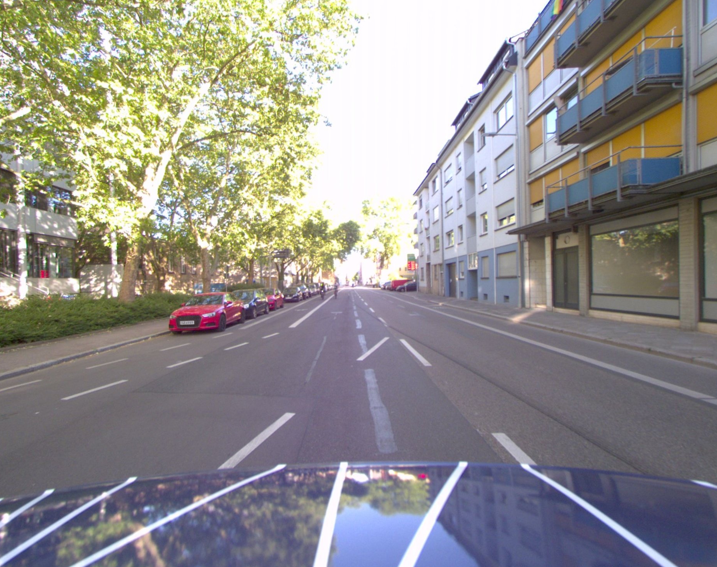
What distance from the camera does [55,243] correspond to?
25.2 meters

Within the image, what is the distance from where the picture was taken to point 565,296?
48.1 ft

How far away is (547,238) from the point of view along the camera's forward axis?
15.7 m

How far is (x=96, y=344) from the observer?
10.4m

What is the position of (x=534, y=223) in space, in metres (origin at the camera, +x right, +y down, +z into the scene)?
(8.29, -2.81, 16.99)

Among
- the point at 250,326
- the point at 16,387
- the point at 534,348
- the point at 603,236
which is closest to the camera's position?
the point at 16,387

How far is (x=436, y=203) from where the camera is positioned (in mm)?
35287

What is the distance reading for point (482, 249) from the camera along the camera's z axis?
2326 centimetres

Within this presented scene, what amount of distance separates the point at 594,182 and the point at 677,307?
4.03 m

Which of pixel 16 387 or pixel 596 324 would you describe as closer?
pixel 16 387

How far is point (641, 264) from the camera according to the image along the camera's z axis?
43.3 ft

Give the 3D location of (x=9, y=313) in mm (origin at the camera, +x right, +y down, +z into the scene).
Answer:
(-10724, 929, 10401)

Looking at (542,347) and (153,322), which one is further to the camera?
(153,322)

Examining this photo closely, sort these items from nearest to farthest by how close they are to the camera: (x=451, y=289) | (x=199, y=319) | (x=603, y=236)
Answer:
(x=199, y=319), (x=603, y=236), (x=451, y=289)

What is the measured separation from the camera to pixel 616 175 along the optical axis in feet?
32.4

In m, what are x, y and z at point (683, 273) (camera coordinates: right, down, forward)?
(8.41, -0.25, 9.48)

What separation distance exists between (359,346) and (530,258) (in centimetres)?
1165

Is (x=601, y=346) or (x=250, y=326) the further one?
(x=250, y=326)

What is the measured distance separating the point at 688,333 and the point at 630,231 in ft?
11.5

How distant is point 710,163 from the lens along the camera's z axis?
889cm

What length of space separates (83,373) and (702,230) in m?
14.8

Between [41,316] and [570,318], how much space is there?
725 inches

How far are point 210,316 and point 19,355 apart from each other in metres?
4.86
